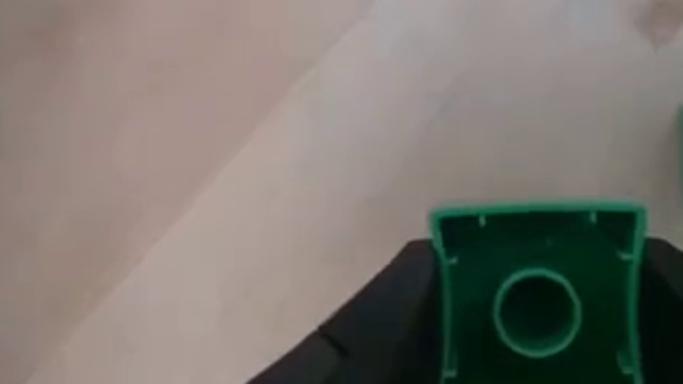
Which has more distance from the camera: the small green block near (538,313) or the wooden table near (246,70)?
The wooden table
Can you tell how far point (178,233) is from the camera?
13.9 cm
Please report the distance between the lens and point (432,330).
8.6 cm
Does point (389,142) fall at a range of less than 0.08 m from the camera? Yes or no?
No
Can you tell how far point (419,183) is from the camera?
13.0 cm
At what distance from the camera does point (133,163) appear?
14.0 cm
